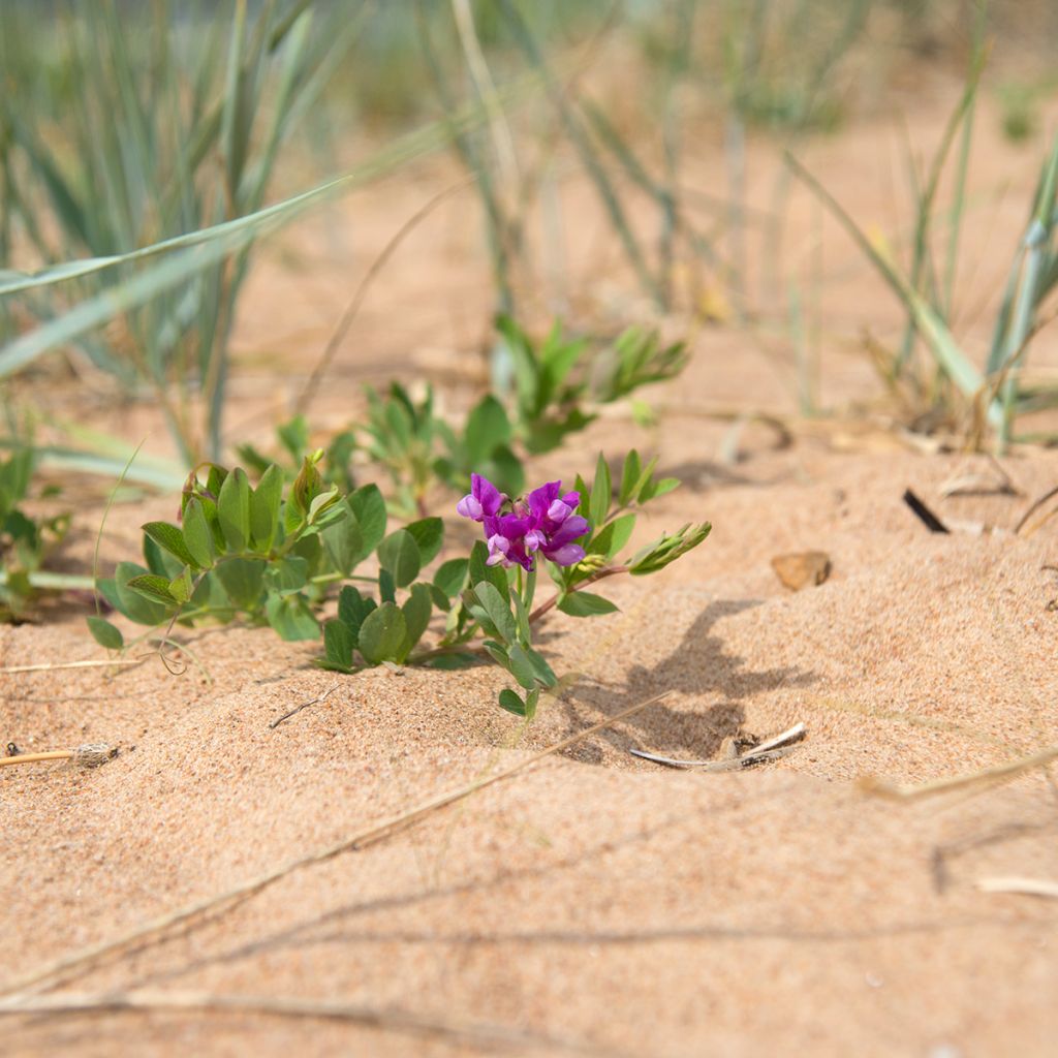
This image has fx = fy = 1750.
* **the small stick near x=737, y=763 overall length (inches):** 2
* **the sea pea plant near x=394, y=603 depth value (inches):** 23
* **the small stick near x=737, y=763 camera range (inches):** 22
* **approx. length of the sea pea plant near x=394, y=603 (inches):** 8
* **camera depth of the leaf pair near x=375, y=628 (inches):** 24
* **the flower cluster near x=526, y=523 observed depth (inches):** 22
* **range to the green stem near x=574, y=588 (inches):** 24
